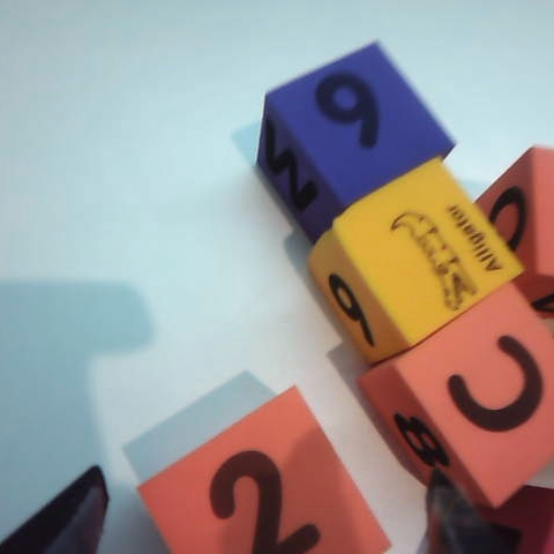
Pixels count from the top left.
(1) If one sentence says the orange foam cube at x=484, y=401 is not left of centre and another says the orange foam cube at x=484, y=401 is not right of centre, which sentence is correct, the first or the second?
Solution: The first.
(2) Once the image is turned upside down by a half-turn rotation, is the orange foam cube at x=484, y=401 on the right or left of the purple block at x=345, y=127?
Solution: Left.
